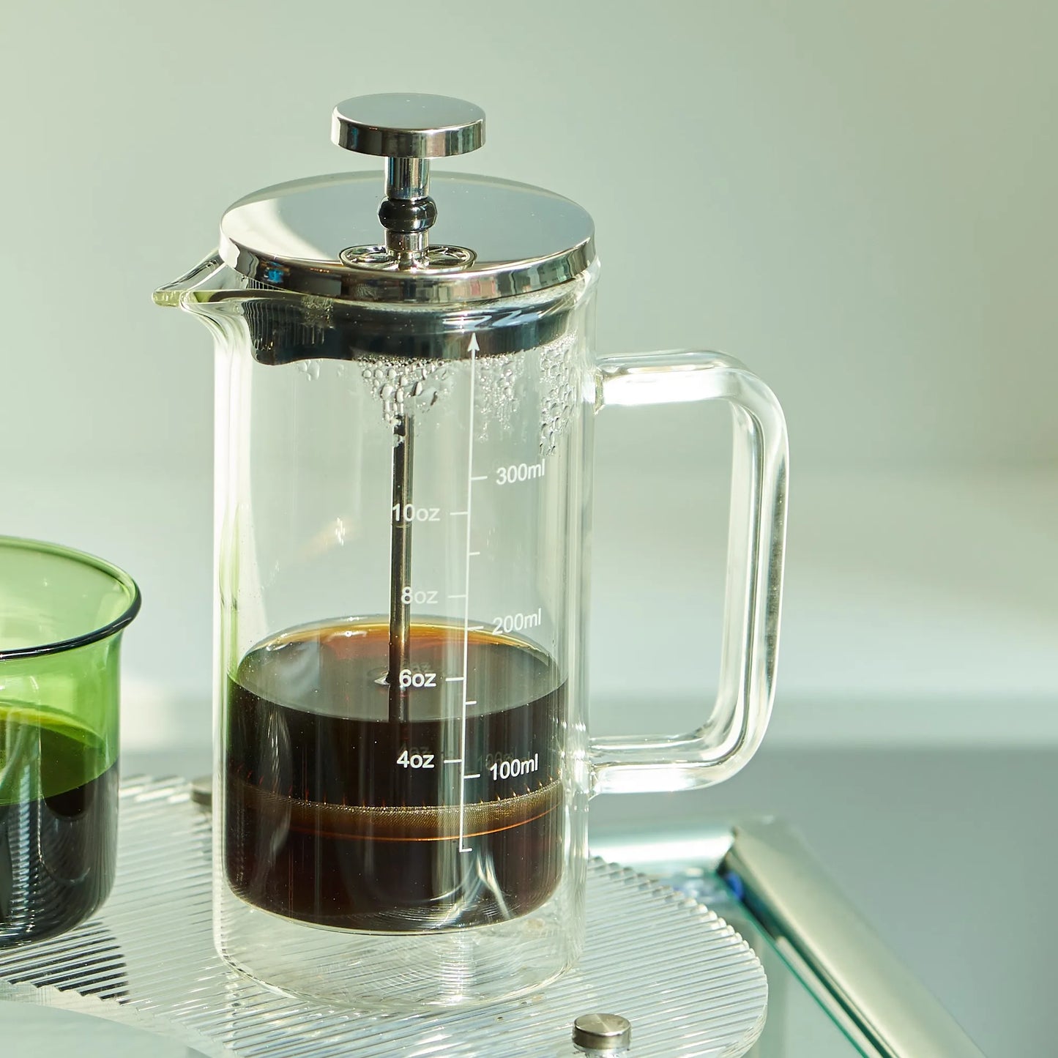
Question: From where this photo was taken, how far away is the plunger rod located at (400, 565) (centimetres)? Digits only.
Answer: 50.9

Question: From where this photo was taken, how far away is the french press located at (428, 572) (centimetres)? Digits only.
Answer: 51.1

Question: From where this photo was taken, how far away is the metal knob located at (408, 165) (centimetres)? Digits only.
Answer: 49.5

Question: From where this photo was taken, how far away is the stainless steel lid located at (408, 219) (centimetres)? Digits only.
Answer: 49.5

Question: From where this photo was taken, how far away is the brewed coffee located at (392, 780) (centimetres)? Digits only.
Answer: 50.9

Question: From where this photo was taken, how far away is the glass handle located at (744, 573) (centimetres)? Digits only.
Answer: 54.8

